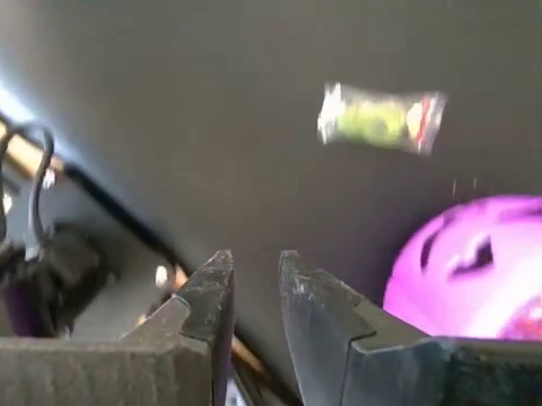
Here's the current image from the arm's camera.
1. If the gripper's shell got scuffed by the lone green-and-red candy near column 381, row 118, which side, left or right in the camera's view, would the scuff most likely be on?
A. left
B. right
B
2. Say someone nudges the lone green-and-red candy near column 381, row 118 straight toward the middle of the picture. Would it slide left or right?
A. left
B. right
A
